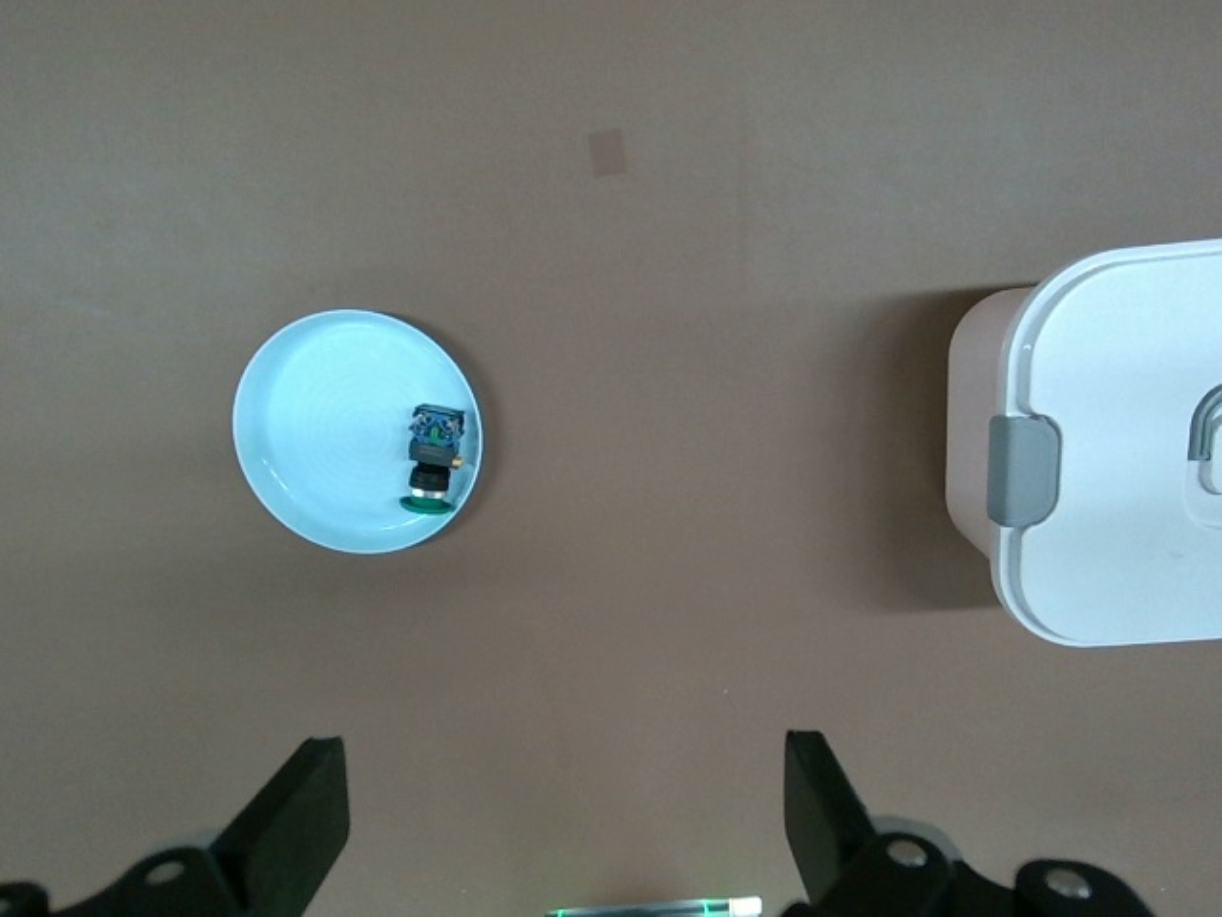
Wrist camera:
**Verify: width of the light blue plate > 0.09 m?**
yes

**How far from the camera would you say the light blue plate is?**
0.558 m

